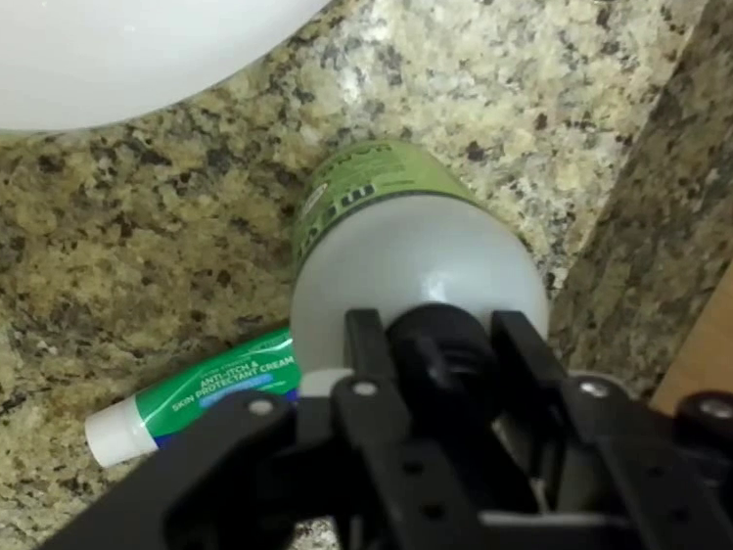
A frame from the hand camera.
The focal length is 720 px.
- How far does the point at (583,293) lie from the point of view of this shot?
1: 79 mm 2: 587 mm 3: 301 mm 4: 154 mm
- 3
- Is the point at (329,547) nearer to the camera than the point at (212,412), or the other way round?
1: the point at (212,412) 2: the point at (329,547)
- 1
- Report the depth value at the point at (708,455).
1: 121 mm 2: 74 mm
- 1
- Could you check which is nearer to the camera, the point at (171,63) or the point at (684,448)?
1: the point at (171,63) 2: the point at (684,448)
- 2
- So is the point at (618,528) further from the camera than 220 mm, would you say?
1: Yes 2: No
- 2
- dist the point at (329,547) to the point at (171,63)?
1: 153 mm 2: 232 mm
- 2
